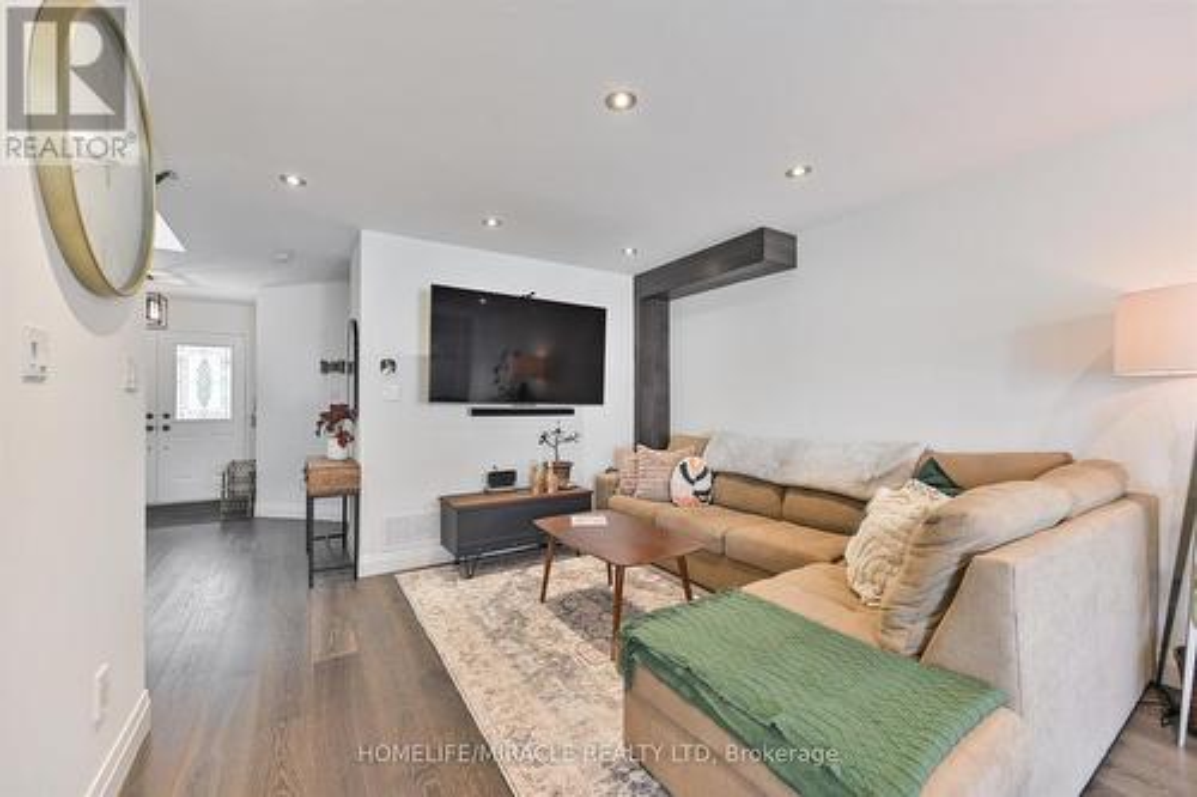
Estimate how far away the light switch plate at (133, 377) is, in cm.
163.5
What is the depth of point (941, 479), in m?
2.499
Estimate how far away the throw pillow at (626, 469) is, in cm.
383.2
